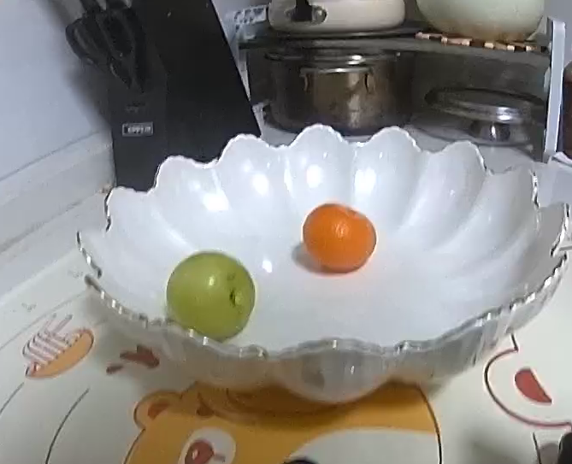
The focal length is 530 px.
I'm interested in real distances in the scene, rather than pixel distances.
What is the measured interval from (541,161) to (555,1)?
0.262m

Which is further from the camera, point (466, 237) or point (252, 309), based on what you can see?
point (466, 237)

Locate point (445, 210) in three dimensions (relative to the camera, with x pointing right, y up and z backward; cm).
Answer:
(11.7, 2.0, -38.1)

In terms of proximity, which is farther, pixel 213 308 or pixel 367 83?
pixel 367 83

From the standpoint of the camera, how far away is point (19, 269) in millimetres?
427

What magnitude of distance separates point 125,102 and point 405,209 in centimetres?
30.6

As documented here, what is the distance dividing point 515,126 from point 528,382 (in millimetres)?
488

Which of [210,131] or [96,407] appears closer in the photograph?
[96,407]

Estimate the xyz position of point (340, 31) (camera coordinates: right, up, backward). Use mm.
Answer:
(65, 252, -615)

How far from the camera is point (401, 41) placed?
581mm

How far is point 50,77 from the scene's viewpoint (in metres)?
0.505

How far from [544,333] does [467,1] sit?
0.433 m

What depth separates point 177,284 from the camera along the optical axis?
27.5 cm

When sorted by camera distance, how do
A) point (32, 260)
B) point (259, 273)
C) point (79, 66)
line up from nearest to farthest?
point (259, 273)
point (32, 260)
point (79, 66)

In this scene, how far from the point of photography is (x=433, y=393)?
252 mm

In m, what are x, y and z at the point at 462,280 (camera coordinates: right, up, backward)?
(0.113, -0.028, -0.326)

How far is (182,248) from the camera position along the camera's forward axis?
371 mm

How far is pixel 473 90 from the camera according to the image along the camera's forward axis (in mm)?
686

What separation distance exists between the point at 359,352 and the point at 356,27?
0.526 m

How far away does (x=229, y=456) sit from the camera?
0.739ft

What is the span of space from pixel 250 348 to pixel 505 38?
54.5cm

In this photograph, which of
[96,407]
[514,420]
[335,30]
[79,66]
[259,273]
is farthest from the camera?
[335,30]

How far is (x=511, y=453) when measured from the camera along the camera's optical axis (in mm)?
212
